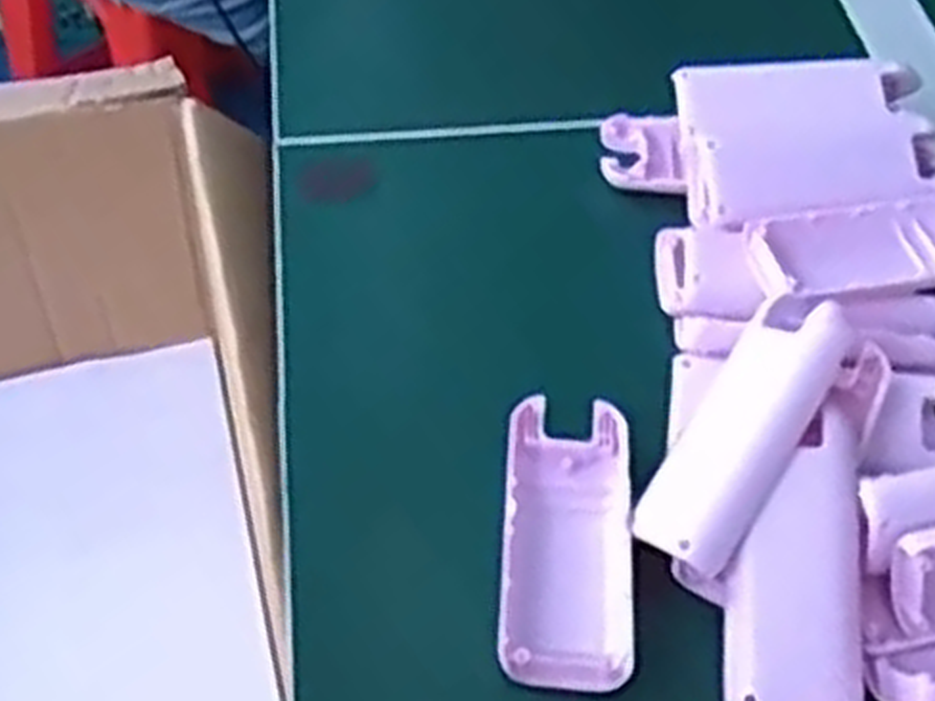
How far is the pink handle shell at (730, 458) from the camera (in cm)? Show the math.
Edge pixels: (830, 301), (675, 562)
Actual size: about 10.5 cm
Size in the image = sqrt((830 - 675)^2 + (562 - 301)^2) = 304 px
Focal length: about 1260 px
Depth = focal length * actual size / size in the image = 1260 * 10.5 / 304 = 43.5 cm
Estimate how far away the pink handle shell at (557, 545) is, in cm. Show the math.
Edge pixels: (544, 398), (542, 689)
Actual size: about 10.2 cm
Size in the image = sqrt((544 - 542)^2 + (689 - 398)^2) = 291 px
Depth = focal length * actual size / size in the image = 1260 * 10.2 / 291 = 44.2 cm
